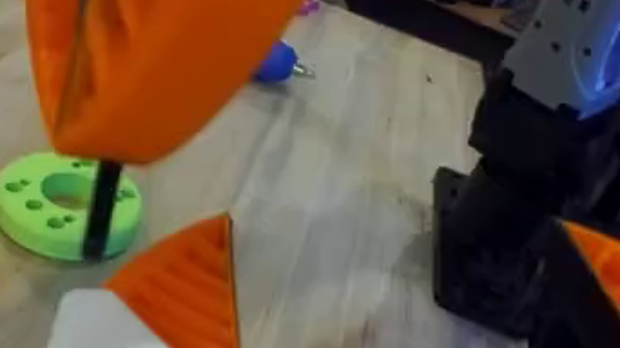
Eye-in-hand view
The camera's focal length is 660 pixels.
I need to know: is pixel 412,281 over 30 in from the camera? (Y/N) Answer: N
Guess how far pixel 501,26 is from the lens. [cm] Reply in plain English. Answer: The z-distance from the camera to pixel 501,26 is 176.5 cm.
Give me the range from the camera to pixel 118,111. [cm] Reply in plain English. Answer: The range from the camera to pixel 118,111 is 10.3 cm.
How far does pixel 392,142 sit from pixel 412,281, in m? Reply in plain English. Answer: The direct distance between pixel 412,281 and pixel 392,142 works out to 0.214 m.
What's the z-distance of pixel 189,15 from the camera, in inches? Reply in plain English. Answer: In this image, the depth of pixel 189,15 is roughly 3.8 in.
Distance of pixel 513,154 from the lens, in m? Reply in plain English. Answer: Pixel 513,154 has a depth from the camera of 0.458 m.
